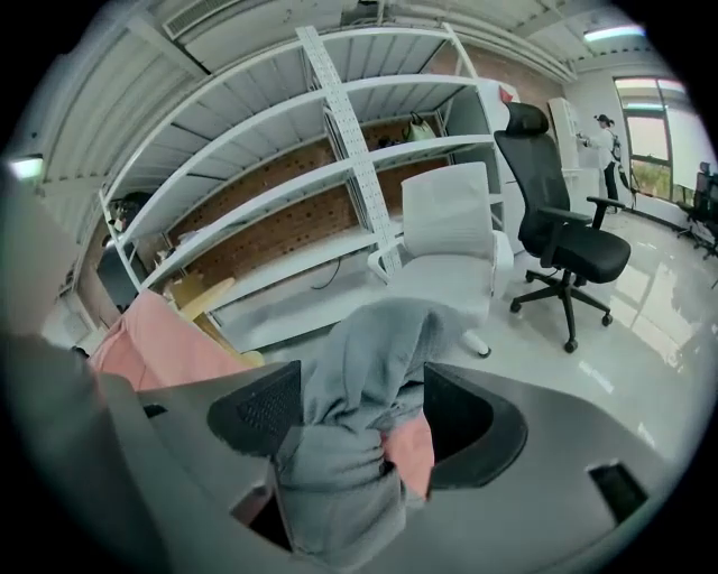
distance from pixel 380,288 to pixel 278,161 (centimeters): 143.3
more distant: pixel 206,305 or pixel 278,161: pixel 278,161
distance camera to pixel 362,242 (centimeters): 99.1
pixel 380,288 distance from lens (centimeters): 128.5
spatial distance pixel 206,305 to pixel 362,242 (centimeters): 84.0
